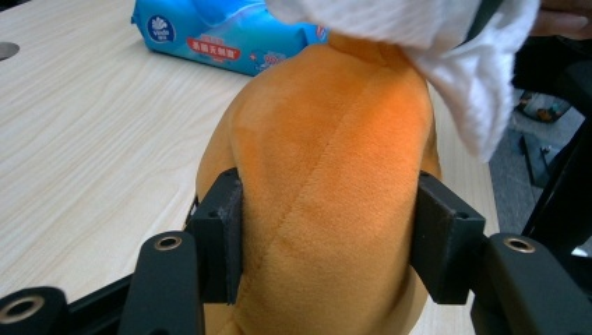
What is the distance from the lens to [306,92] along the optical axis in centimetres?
9.4

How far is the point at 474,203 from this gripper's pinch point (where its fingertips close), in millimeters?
171

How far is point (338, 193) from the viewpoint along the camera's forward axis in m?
0.081

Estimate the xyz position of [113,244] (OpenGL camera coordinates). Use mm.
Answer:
(-114, -48, -188)

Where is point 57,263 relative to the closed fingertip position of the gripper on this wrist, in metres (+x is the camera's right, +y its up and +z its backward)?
(-0.151, -0.049, -0.065)

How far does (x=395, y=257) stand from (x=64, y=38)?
0.440 meters

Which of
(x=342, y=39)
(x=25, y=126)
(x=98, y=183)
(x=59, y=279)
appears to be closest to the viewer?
(x=342, y=39)

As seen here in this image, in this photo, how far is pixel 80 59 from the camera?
32.7cm

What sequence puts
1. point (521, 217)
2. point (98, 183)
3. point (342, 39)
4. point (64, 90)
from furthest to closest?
point (521, 217) > point (64, 90) > point (98, 183) > point (342, 39)

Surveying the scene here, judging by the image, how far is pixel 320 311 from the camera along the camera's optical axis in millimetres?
79

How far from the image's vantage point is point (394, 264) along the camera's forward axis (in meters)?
0.082

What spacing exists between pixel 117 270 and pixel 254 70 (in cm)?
21.8

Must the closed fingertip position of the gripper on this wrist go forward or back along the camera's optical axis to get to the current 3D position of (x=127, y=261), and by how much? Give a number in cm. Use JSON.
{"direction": "forward", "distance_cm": 6.8}

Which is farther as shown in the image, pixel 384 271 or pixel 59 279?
pixel 59 279

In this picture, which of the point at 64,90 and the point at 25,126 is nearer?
the point at 25,126

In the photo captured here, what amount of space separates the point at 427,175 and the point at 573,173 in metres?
0.347

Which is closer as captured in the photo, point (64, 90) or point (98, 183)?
point (98, 183)

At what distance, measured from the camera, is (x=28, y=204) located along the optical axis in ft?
0.669

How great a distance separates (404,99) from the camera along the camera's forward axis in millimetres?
89

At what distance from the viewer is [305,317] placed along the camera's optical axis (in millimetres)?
80

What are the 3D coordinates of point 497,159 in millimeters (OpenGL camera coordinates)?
(804, 32, -1201)

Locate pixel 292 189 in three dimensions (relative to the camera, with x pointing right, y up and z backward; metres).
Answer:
(-0.001, -0.006, -0.083)

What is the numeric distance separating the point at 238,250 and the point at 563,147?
5.380 feet

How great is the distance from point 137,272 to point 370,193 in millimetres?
57

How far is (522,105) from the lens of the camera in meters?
1.402

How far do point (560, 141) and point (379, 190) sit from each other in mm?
1654

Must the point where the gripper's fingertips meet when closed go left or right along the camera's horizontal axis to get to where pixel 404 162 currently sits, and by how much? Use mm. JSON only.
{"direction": "right", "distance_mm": 21}
